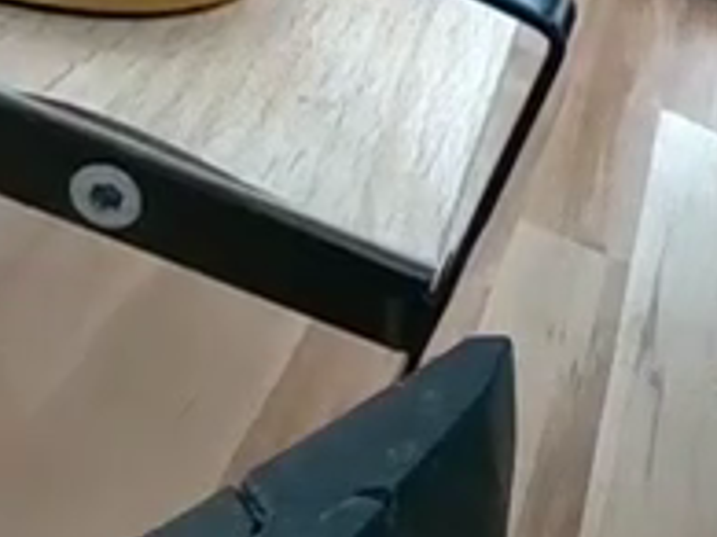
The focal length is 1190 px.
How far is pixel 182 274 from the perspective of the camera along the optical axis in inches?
14.27

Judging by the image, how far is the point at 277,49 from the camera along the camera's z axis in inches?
6.38

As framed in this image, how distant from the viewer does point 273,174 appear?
0.458 feet

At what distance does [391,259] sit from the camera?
13.4 cm

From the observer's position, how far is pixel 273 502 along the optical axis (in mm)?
76

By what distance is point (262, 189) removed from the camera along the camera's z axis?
0.137m

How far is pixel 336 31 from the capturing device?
0.171 m

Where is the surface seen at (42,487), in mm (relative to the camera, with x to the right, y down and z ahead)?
(-67, 48, 294)

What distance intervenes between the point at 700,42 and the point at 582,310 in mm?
293

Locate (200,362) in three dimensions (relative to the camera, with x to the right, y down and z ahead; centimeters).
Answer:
(-3.9, 2.4, 33.7)

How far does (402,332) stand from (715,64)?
1.734 ft

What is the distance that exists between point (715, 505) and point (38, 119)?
0.265 m

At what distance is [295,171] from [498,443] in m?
0.053

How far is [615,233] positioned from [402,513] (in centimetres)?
38.4

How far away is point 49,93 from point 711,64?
1.752 ft

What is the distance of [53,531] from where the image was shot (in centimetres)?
28.6

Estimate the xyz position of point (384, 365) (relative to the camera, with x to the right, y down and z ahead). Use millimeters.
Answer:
(9, 28, 355)

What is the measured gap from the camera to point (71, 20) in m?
0.152
